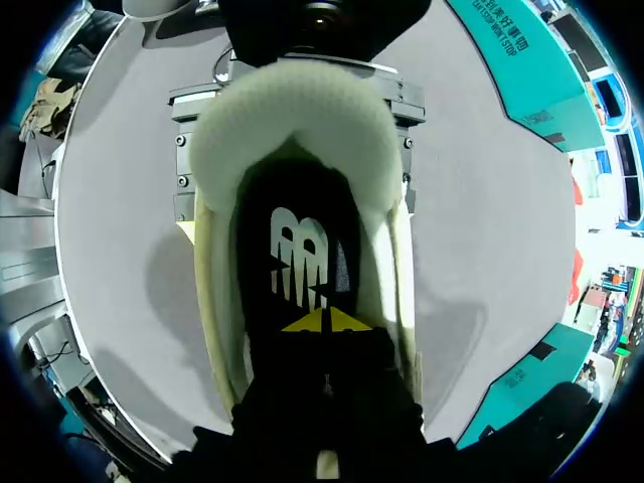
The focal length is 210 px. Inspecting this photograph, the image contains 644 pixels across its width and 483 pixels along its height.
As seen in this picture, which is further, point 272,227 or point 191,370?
point 191,370

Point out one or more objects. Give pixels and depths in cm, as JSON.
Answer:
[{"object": "black insole", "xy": [303, 253], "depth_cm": 10.1}]

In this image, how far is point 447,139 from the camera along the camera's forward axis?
161 mm

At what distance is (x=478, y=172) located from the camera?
6.59 inches

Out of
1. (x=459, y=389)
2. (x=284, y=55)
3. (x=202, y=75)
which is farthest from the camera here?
(x=459, y=389)

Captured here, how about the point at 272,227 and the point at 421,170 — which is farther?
the point at 421,170

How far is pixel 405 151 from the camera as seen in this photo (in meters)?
0.106

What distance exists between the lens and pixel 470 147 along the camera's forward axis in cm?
16.5

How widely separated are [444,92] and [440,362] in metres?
0.285

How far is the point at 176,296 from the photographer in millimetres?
137

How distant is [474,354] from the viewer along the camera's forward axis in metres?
0.181

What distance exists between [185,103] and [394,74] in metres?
0.104

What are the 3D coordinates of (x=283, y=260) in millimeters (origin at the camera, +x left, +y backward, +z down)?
(20, -101, 13)

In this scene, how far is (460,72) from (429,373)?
1.141 ft

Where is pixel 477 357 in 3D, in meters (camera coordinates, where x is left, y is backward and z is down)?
(-0.194, -0.183, 0.159)

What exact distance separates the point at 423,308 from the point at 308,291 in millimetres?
119

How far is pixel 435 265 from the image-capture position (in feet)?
0.537

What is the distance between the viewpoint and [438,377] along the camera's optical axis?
0.175 meters
